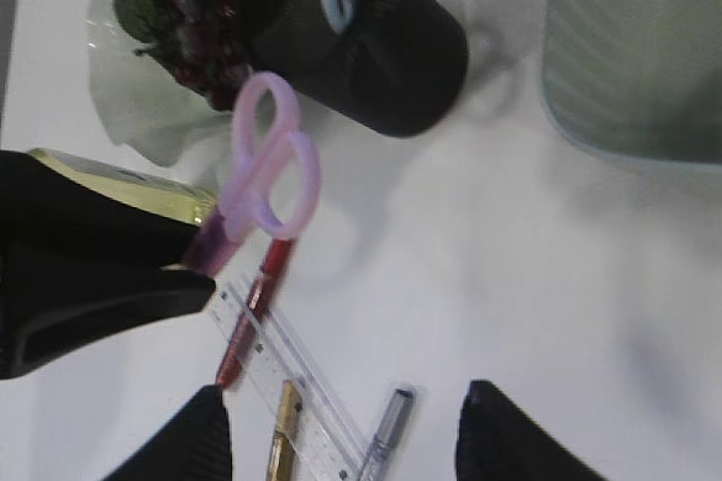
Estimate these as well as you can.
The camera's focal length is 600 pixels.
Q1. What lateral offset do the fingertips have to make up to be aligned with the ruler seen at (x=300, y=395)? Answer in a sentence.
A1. I'd say 22 millimeters to the left.

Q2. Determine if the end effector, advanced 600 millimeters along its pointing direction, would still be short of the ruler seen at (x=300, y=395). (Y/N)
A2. N

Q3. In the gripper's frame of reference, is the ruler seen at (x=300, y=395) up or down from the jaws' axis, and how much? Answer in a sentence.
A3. Shift 167 millimeters down.

